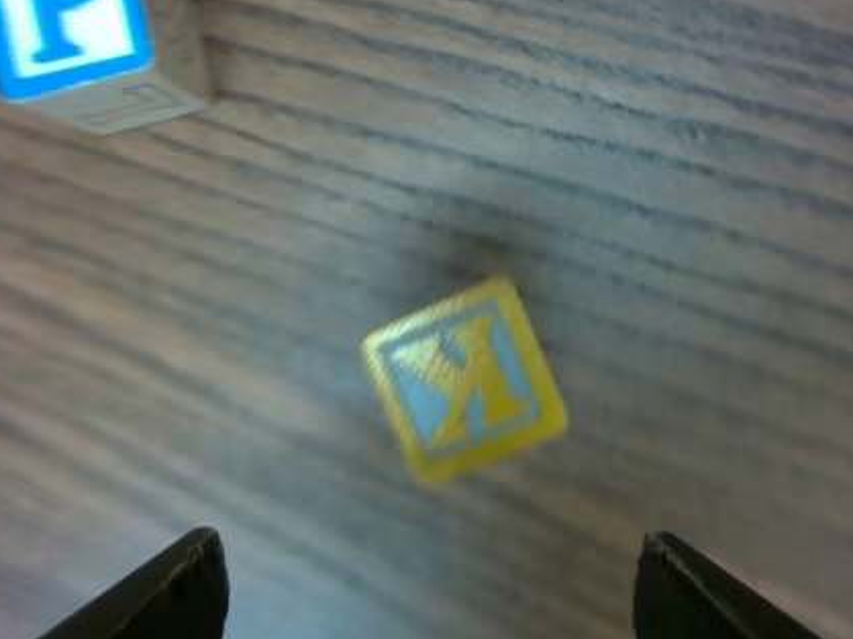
* **horizontal and vertical gripper correction for the block at column 454, row 358:** right: 0.6 cm and up: 0.5 cm
* **the block at column 454, row 358 camera range:** 14.4 cm
